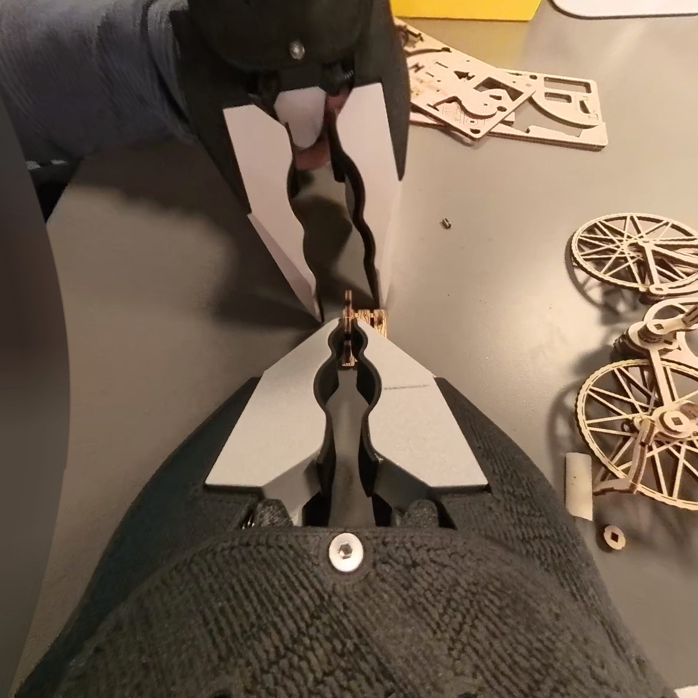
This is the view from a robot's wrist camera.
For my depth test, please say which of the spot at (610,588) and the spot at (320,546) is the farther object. I'd go with the spot at (610,588).
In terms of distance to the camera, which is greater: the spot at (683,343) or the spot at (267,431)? the spot at (683,343)
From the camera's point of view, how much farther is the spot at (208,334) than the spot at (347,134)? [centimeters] The spot at (208,334) sits 3.4 cm further back.
